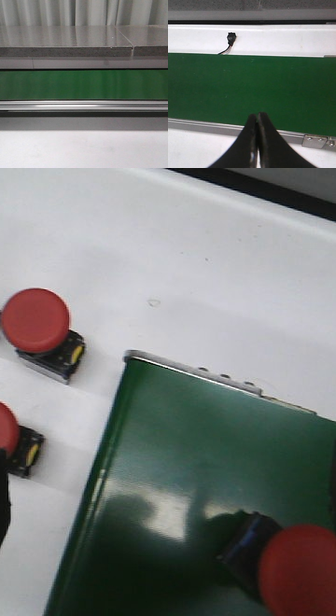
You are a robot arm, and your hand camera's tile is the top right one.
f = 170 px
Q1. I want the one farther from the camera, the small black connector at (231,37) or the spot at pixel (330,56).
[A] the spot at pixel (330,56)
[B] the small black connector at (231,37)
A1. B

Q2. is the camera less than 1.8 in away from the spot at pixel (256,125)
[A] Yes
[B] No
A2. B

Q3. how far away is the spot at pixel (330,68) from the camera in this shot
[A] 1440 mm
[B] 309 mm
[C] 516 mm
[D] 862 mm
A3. B

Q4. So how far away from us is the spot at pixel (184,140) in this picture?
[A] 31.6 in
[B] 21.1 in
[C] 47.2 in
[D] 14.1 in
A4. D

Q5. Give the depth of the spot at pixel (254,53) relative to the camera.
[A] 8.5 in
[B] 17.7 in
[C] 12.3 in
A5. B

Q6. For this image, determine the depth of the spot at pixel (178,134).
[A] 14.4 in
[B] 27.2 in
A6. A

